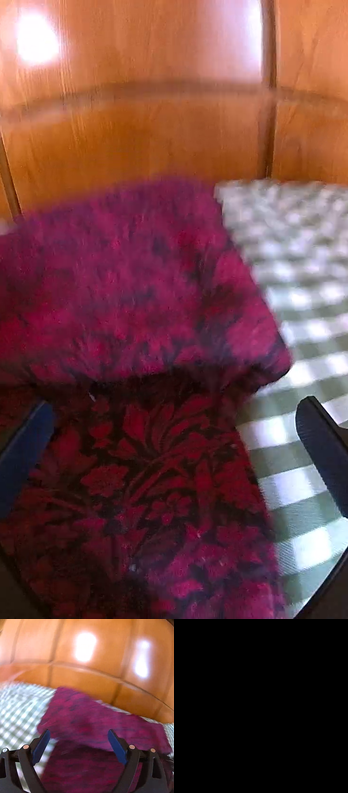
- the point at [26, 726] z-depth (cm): 15.7
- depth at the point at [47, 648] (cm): 33.7
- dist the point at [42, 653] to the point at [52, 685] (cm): 20.8
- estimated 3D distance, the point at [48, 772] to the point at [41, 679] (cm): 47.4
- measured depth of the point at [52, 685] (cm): 43.7
